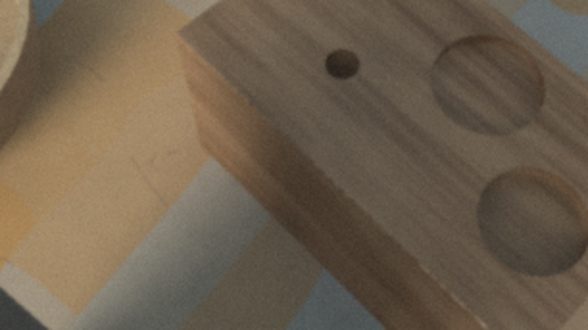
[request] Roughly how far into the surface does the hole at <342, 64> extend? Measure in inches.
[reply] 0.3
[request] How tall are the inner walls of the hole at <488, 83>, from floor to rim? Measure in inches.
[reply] 0.2
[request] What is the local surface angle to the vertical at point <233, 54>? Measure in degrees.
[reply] 90
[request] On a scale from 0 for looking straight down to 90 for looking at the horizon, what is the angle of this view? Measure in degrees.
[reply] 24
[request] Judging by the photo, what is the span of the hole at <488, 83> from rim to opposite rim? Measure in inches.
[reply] 1.4
